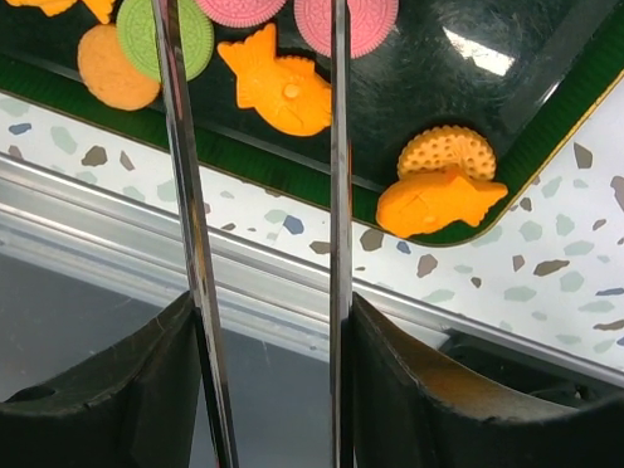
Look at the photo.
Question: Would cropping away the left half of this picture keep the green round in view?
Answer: no

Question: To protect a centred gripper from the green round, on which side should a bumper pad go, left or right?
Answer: left

